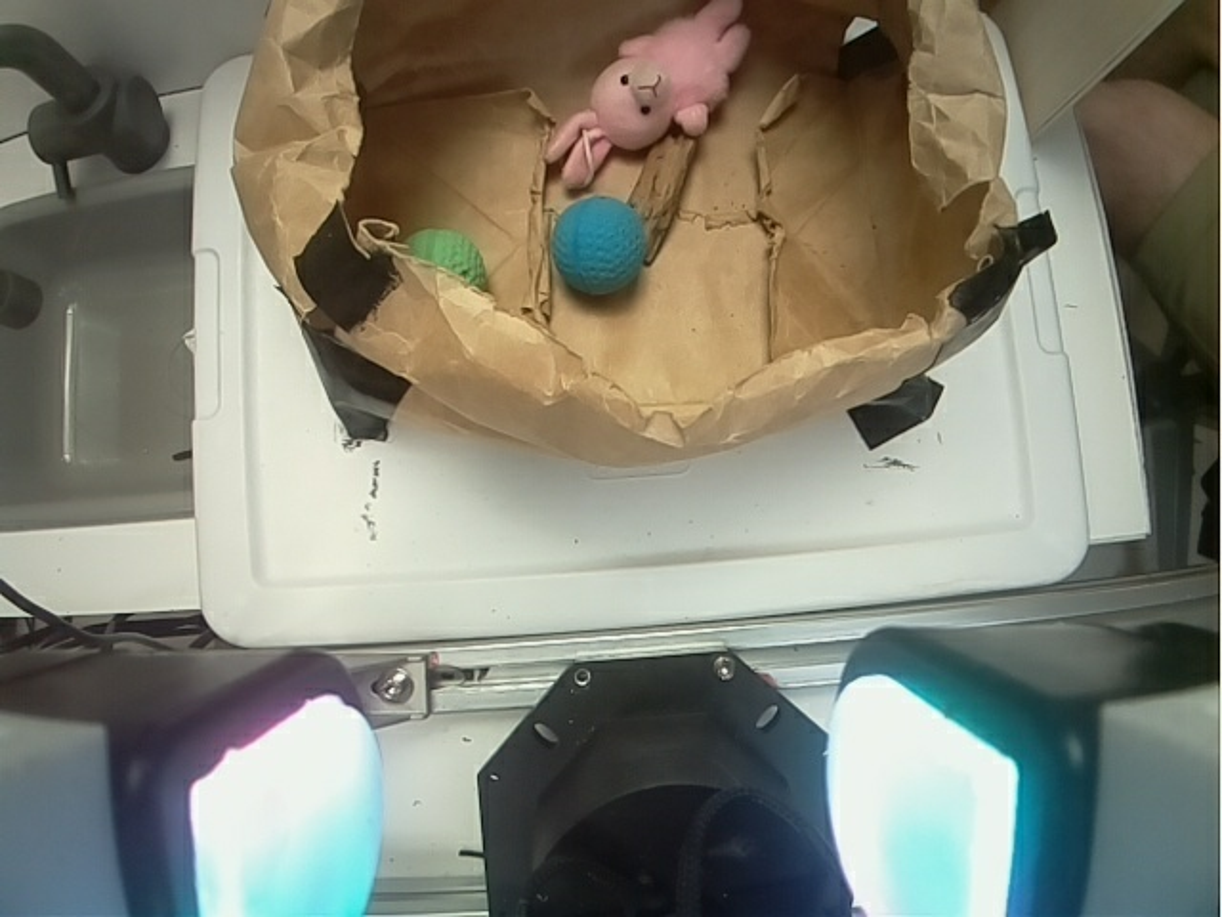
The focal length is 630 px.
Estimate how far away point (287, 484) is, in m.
0.270
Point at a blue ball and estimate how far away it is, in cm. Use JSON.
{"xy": [600, 245], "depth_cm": 25.0}
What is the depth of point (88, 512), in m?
0.272
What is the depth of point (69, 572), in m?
0.270
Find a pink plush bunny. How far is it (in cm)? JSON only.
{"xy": [648, 90], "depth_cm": 25.2}
